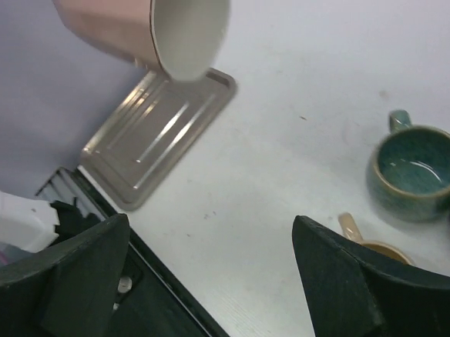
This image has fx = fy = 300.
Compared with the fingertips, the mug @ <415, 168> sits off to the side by 26.7 cm to the right.
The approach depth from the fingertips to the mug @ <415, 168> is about 19.1 cm.
